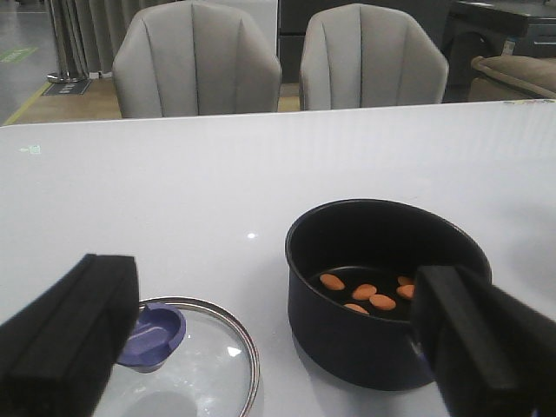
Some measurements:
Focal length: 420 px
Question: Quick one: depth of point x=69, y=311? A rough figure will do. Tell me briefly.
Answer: Roughly 80 millimeters.

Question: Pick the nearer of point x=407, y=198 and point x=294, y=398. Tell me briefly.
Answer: Looks like point x=294, y=398.

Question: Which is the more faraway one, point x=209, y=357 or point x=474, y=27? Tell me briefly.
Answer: Point x=474, y=27, it's more distant.

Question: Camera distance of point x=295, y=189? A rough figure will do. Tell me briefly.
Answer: Its depth is about 634 millimeters.

